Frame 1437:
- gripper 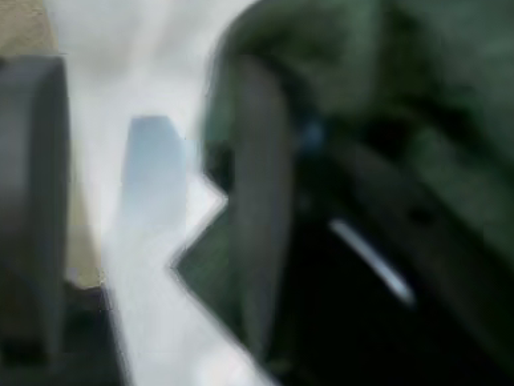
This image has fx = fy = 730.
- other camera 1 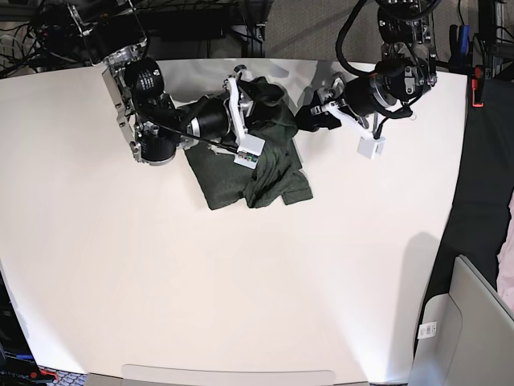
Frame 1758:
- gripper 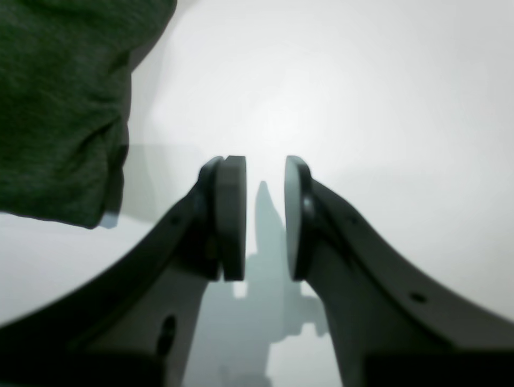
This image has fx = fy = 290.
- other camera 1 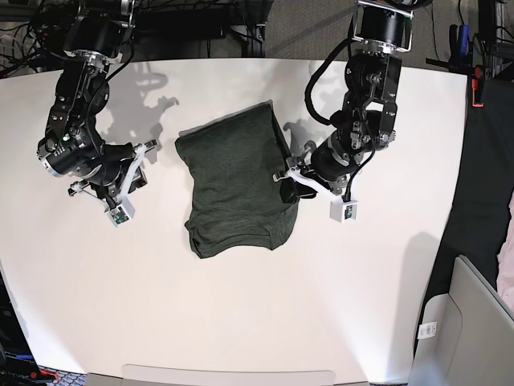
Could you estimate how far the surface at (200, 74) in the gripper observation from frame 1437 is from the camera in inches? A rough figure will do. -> It's roughly 7 inches from the lens.
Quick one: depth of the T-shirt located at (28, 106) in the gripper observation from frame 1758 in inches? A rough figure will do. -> Roughly 5 inches from the viewpoint.
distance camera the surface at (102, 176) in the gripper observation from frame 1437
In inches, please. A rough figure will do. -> Looks like 7 inches.
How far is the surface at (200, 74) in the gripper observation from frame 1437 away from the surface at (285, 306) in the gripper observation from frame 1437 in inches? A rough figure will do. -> approx 4 inches
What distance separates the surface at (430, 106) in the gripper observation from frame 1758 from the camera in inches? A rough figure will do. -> 6 inches, roughly.
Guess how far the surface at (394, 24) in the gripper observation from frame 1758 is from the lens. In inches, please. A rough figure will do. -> About 6 inches.
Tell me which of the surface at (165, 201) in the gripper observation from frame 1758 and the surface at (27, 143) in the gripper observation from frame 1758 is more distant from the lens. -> Looks like the surface at (165, 201) in the gripper observation from frame 1758.
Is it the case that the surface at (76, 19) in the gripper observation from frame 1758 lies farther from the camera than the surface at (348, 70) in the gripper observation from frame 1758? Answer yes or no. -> No
